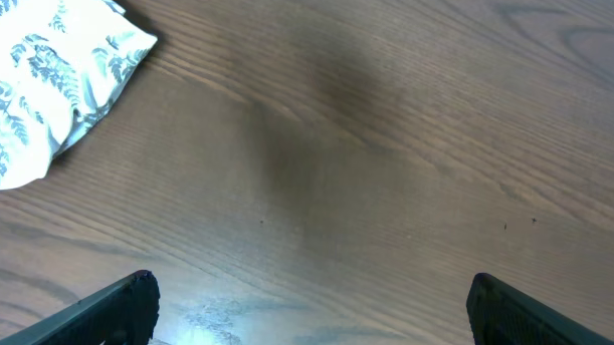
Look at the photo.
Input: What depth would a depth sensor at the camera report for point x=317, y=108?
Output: Looks like 0.367m.
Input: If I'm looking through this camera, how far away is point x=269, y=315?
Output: About 0.315m.
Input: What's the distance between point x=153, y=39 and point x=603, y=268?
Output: Looks like 0.549m.
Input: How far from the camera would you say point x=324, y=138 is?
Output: Close to 0.360m.
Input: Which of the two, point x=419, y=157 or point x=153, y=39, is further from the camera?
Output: The farther one is point x=419, y=157.
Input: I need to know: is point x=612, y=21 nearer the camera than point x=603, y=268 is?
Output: Nope
